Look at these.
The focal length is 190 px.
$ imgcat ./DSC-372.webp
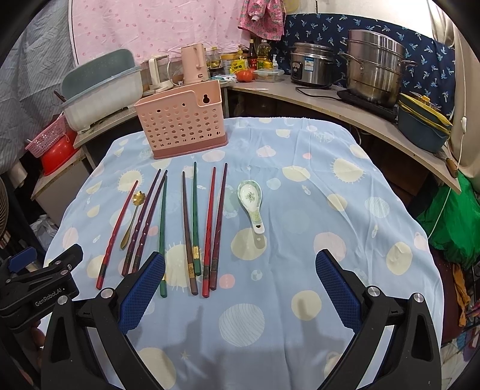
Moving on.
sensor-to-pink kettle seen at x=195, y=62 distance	0.799m.
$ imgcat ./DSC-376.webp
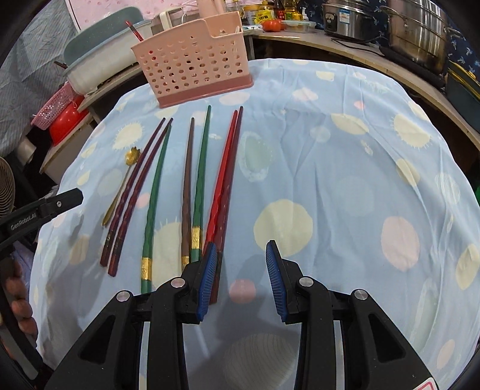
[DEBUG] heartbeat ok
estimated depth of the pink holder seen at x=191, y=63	0.234m.
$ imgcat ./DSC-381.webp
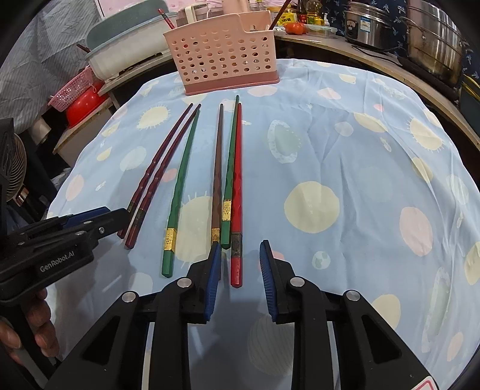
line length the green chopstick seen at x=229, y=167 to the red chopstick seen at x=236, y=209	0.049m.
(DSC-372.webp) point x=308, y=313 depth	0.164m.
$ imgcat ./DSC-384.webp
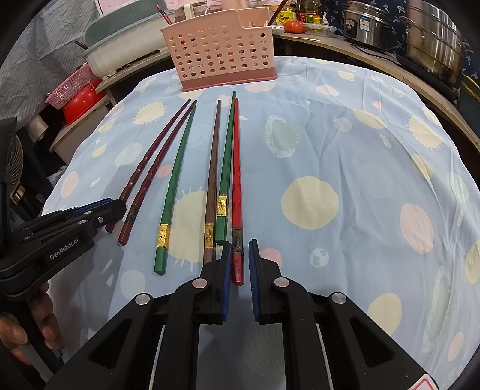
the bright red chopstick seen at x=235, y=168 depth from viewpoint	0.167m.
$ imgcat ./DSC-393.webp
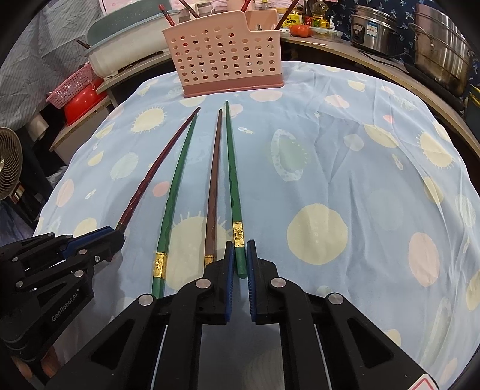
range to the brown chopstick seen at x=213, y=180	0.166m.
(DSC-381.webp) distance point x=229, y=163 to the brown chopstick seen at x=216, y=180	0.023m.
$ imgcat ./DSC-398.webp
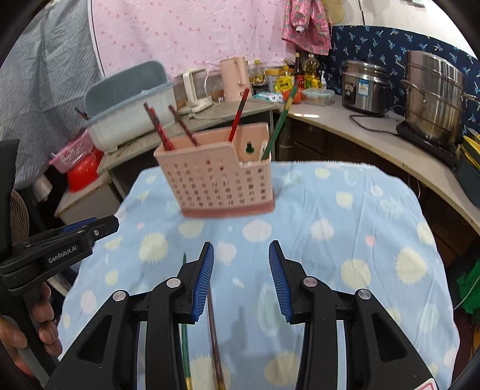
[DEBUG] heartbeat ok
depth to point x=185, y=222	0.350m.
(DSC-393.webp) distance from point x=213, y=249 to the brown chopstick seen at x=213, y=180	0.065m.
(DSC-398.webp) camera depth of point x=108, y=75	0.574m.
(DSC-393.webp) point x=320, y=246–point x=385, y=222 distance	0.065m.
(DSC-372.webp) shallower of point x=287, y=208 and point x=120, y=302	Point x=120, y=302.
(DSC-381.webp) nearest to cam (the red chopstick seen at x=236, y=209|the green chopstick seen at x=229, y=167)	The red chopstick.
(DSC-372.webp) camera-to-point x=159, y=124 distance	0.351m.
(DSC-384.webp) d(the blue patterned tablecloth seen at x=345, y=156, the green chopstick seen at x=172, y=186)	0.169m.
